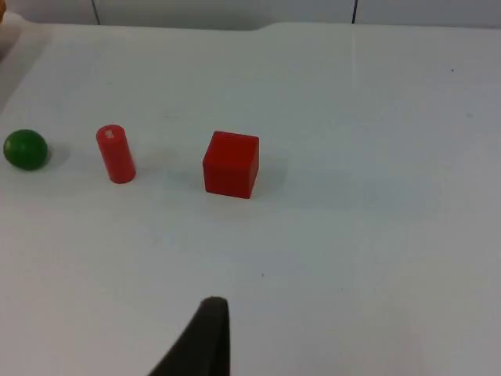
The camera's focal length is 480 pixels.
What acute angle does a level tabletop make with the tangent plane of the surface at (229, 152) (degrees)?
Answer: 2
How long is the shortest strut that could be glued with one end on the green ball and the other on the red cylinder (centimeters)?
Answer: 7.2
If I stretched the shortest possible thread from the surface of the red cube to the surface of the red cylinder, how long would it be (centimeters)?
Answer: 8.1
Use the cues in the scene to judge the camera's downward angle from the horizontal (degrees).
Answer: 48
